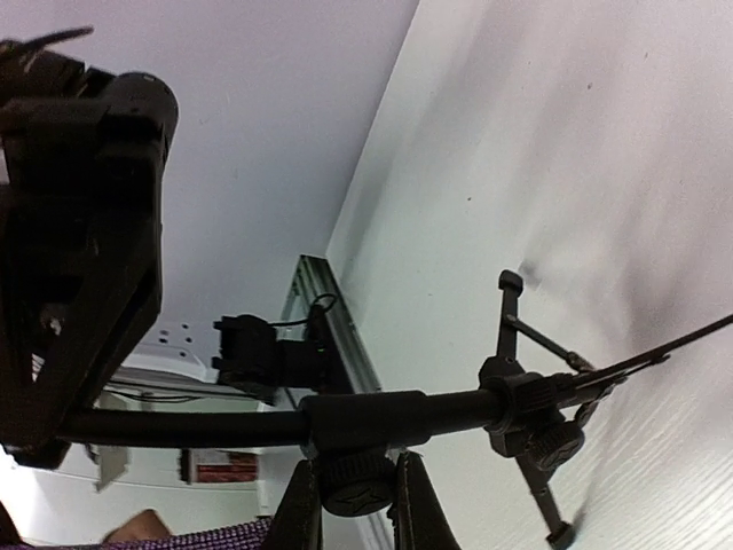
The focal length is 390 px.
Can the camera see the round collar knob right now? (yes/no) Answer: yes
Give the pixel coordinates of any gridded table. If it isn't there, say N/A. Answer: N/A
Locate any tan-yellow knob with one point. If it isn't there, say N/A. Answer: N/A
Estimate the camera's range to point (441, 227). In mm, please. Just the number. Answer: 351
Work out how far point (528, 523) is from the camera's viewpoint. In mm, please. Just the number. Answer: 204
